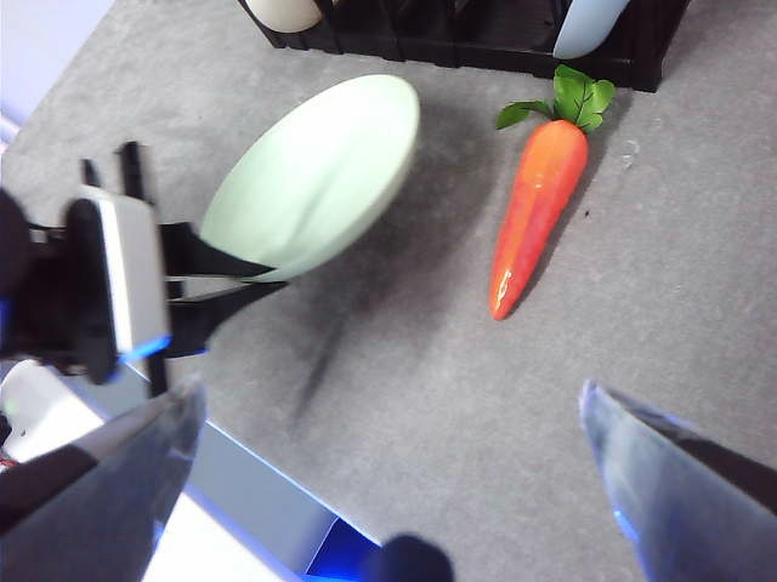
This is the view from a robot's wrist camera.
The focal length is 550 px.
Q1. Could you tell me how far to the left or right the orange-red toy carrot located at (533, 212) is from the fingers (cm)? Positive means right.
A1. 9.0

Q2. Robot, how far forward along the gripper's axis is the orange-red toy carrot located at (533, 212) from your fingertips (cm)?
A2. 24.1

